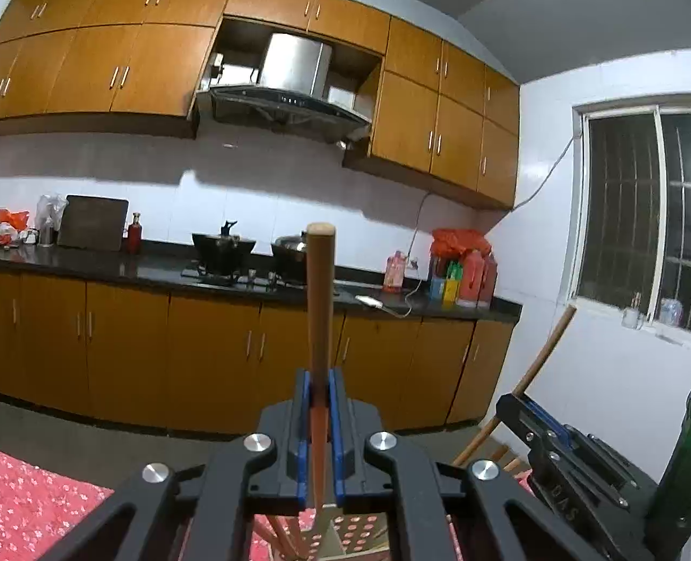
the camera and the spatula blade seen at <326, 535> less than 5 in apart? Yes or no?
no

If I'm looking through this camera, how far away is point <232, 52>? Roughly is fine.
157 cm, roughly.

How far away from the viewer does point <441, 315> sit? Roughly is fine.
Roughly 168 cm from the viewpoint.

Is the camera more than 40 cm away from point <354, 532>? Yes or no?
no

